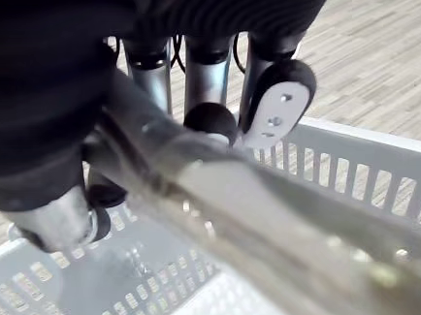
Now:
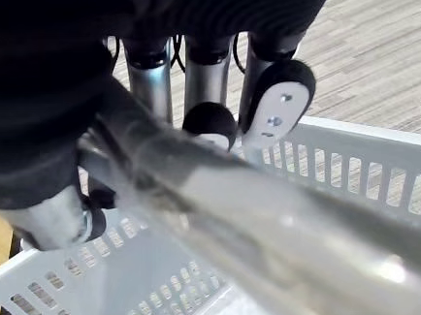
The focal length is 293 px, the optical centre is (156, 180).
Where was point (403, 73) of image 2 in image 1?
hidden
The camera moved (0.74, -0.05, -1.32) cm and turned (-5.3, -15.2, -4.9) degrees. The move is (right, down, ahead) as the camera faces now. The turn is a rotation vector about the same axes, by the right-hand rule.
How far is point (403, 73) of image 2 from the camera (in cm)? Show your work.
Same point in image 1: hidden, so can't triangulate
Estimated depth: about 87.4 cm
